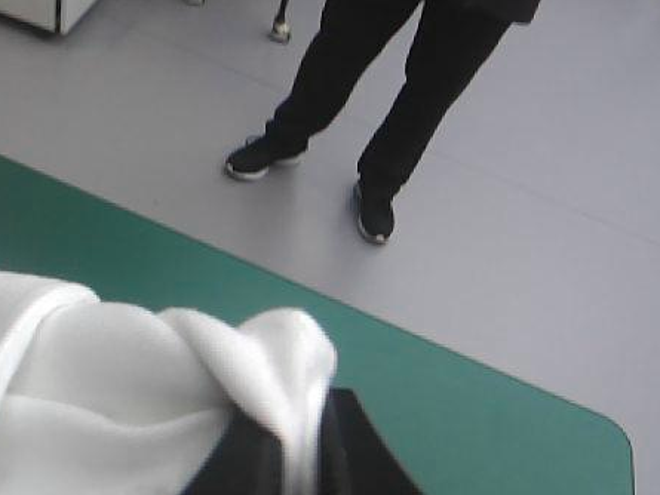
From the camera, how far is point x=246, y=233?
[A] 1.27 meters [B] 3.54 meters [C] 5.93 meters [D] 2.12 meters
D
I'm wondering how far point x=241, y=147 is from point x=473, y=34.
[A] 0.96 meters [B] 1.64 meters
A
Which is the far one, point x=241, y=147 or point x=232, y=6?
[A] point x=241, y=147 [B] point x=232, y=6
B
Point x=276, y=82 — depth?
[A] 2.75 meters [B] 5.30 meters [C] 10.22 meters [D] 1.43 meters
A
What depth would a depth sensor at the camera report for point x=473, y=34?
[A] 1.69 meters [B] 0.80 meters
A
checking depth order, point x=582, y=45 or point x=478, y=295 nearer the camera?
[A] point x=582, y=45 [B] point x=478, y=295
B
